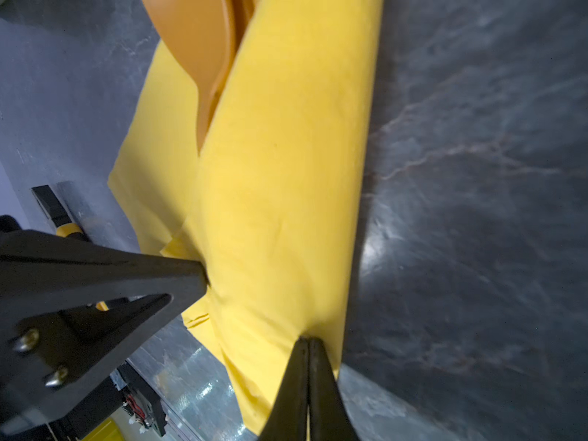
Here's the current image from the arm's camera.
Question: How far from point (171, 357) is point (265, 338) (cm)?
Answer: About 16.7 cm.

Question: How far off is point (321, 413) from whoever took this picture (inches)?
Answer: Depth: 2.4 in.

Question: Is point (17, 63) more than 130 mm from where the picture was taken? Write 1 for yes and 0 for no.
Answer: 1

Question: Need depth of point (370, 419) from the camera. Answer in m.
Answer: Estimated at 0.099 m.

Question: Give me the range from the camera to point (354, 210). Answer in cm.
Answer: Somewhere near 6.9 cm.

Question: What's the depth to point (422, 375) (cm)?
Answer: Somewhere near 7.8 cm.

